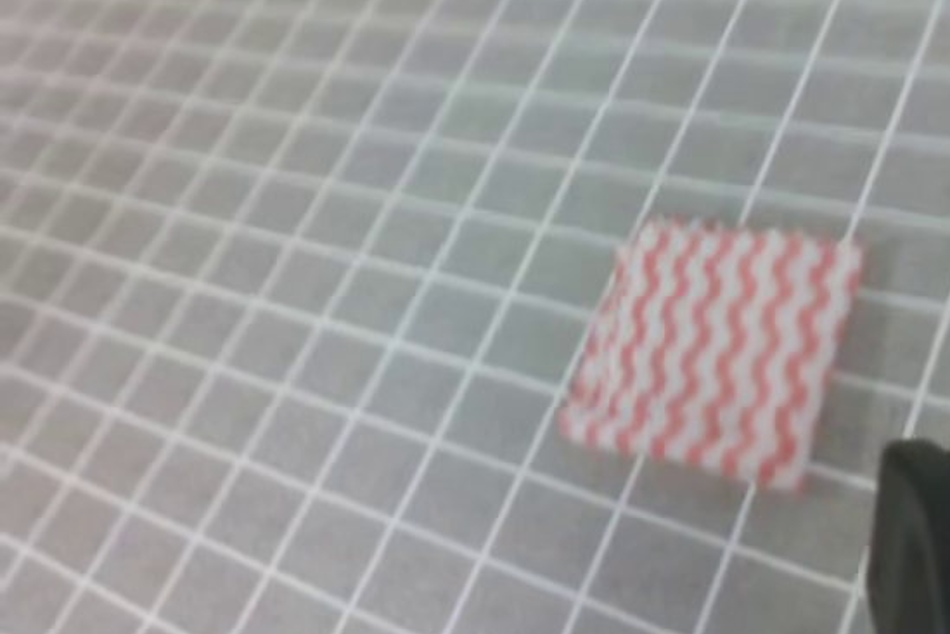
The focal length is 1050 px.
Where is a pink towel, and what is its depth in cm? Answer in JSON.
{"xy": [720, 352], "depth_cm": 43.7}
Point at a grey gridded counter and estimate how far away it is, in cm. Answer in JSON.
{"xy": [312, 163], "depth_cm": 60.5}
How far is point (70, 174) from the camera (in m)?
0.685
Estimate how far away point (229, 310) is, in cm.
56.4
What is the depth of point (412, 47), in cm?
62.5
